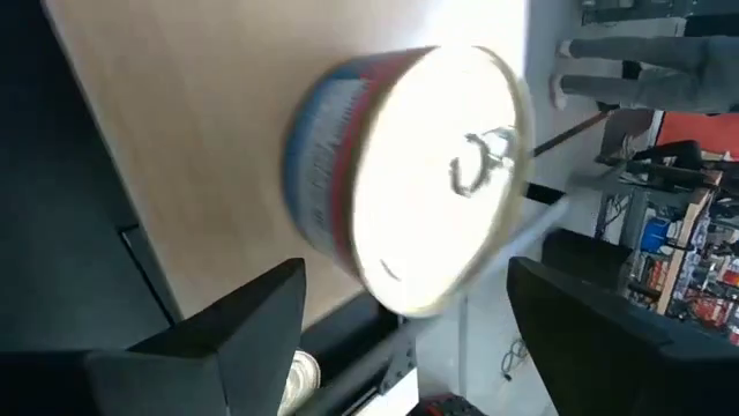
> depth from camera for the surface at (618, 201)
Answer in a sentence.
The camera is 303.1 centimetres from the surface at (618, 201).
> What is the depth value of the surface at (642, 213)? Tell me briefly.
Looks like 283.3 centimetres.
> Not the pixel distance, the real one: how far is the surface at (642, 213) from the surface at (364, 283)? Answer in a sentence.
The distance is about 339.3 centimetres.
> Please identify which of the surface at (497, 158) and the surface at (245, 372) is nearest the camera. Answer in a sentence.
The surface at (245, 372) sits closer.
